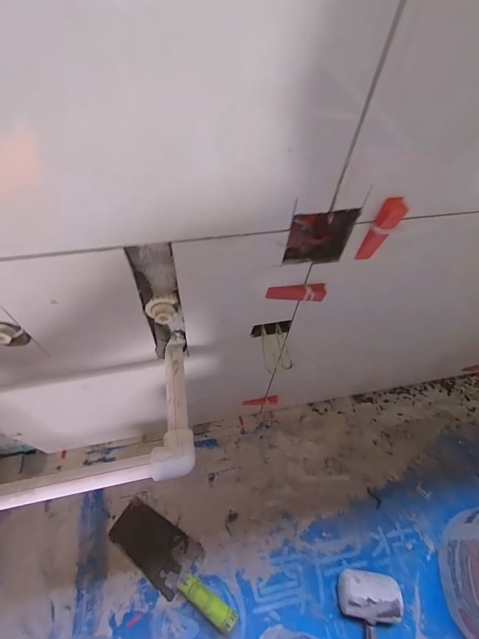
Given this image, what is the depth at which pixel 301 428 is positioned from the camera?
0.79 metres

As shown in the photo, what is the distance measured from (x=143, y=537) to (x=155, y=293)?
21.84 inches

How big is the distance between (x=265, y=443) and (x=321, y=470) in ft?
0.46

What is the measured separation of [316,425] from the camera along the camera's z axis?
79.6 cm

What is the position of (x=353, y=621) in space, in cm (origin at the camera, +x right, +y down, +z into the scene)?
(20.9, 55.6, 59.0)

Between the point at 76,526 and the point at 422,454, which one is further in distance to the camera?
the point at 422,454

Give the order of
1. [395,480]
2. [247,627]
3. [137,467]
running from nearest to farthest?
[137,467] < [247,627] < [395,480]

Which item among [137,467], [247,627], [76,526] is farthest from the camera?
[76,526]

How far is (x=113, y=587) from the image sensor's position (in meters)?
0.60

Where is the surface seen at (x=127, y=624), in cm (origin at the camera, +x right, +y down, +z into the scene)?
(-20.1, 54.8, 57.5)

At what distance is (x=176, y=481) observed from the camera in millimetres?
701

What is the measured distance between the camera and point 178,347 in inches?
17.88

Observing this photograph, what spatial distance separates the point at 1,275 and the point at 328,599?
764mm

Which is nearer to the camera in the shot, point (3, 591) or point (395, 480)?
point (3, 591)

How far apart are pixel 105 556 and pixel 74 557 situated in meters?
0.06

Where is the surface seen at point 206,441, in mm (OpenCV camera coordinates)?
(-78, 287, 752)

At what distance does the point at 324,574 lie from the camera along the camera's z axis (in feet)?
2.06

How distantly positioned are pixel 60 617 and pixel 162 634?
185mm

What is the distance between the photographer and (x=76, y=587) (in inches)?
23.43

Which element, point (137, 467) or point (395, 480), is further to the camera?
point (395, 480)

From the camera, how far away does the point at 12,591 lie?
1.914 feet

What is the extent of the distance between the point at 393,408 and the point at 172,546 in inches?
23.81

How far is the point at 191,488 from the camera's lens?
69.6 centimetres
